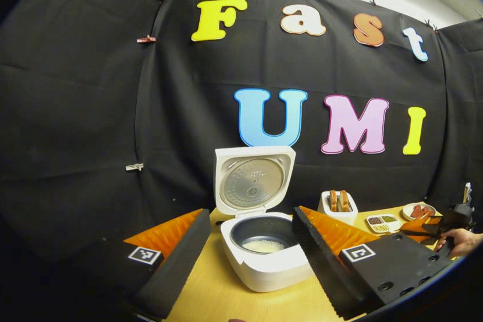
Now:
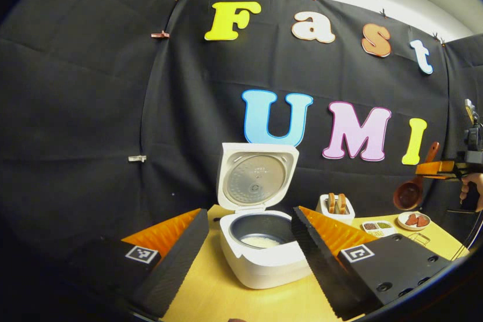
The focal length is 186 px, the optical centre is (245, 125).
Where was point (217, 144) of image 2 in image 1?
[212, 148]
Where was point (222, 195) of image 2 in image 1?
[220, 201]
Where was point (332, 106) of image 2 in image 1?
[328, 100]
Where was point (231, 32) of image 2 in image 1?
[219, 31]
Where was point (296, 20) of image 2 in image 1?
[284, 14]
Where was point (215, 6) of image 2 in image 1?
[200, 5]
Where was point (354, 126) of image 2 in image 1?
[352, 119]
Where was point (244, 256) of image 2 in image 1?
[245, 263]
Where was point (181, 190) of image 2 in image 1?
[181, 195]
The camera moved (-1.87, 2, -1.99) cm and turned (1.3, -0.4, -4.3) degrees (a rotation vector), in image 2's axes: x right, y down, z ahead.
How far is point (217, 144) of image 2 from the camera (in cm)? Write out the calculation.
Match in image 1: (212, 148)
Lens distortion: small
With the camera's turn undone = (212, 148) rotated by (-1.3, 0.4, 4.3) degrees = (211, 150)
Parallax in x = 211 - 217 = -6 px, too small to triangulate
Depth by eye ~ 87.9 cm
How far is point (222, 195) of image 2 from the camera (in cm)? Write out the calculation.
Match in image 1: (220, 201)
Lens distortion: too large to triangulate
Depth by eye ~ 50.4 cm
